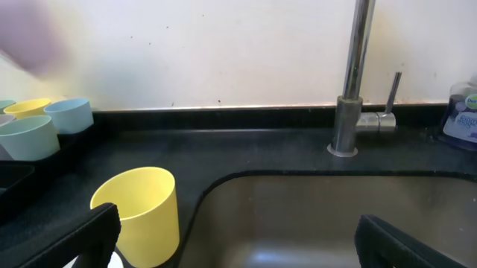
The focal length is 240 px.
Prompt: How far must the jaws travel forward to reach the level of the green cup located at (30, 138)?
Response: I'd say 10in.

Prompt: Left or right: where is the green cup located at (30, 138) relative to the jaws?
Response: Left, no doubt.

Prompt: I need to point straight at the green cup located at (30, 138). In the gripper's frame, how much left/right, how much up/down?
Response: You'd move 13in left and 4in down.

